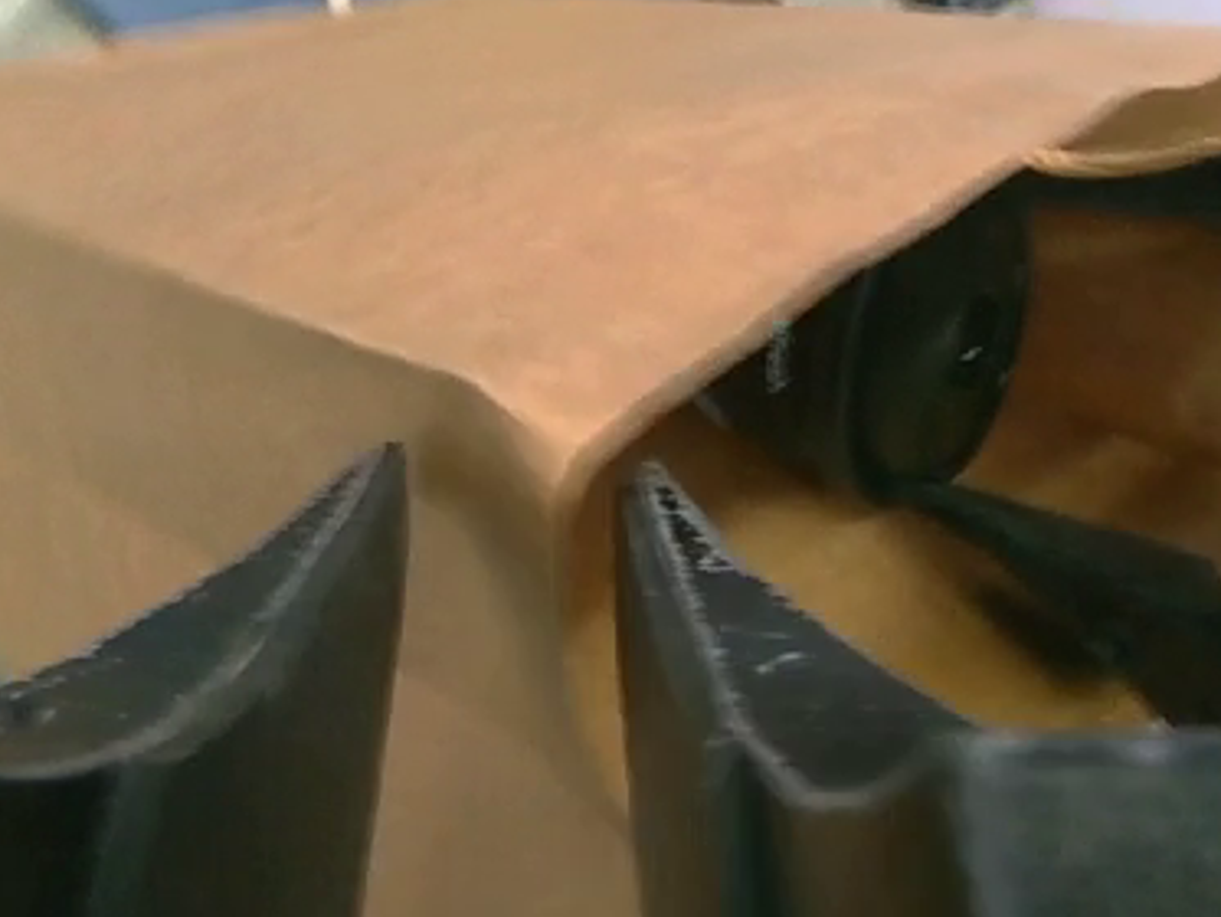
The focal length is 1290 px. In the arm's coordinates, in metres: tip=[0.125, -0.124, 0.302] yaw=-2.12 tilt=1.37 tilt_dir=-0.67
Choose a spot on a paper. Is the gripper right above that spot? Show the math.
Paper: at (509, 486)
Where the gripper would land: (507, 481)
Gap right in the image ≈ -0.004 m
Gap up in the image ≈ -0.003 m
Image right, in the arm's axes = (cos(yaw), sin(yaw)) = (cos(-2.12), sin(-2.12)) = (-0.522, -0.853)
Image up, in the arm's axes = (-sin(yaw), cos(yaw)) = (0.853, -0.522)
Move = gap right × image right + gap up × image up = -0.004 × (-0.522, -0.853) + (-0.003) × (0.853, -0.522) = (0.000, 0.005) m
Goal = tip + move = (0.125, -0.124) + (0.000, 0.005) = (0.125, -0.119) m
Length of the move = √(0.000² + 0.005²) = 0.005 m
Lined up (within 0.02 m)? 0.005 < 0.02, so yes
